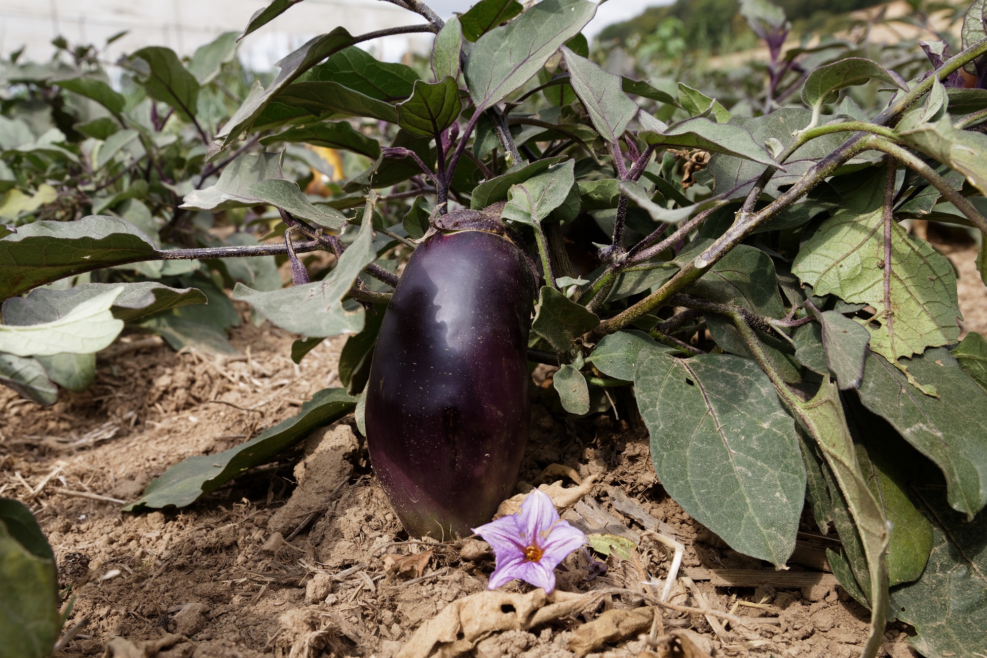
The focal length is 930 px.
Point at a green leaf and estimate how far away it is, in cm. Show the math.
Pixel: (242, 455)
Endpoints: (129, 511), (354, 398)
Apparent size = sqrt((354 - 129)^2 + (511 - 398)^2) = 252 px
Physical size: about 15.5 cm
Depth = focal length * physical size / apparent size = 930 * 15.5 / 252 = 57.2 cm
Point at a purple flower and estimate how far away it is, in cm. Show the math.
Pixel: (530, 542)
Endpoints: (486, 586), (560, 520)
Apparent size = sqrt((560 - 486)^2 + (586 - 520)^2) = 99 px
Physical size: about 4.8 cm
Depth = focal length * physical size / apparent size = 930 * 4.8 / 99 = 45.1 cm
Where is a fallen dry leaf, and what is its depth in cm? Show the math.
Pixel: (552, 493)
Endpoints: (496, 510), (594, 483)
Apparent size = sqrt((594 - 496)^2 + (510 - 483)^2) = 102 px
Physical size: about 5.4 cm
Depth = focal length * physical size / apparent size = 930 * 5.4 / 102 = 49.2 cm
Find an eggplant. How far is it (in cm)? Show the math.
Pixel: (453, 382)
Endpoints: (432, 533), (462, 211)
Apparent size = sqrt((462 - 432)^2 + (533 - 211)^2) = 323 px
Physical size: about 16.8 cm
Depth = focal length * physical size / apparent size = 930 * 16.8 / 323 = 48.4 cm
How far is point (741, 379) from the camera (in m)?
0.49
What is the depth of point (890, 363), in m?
0.48
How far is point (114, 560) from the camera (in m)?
0.53
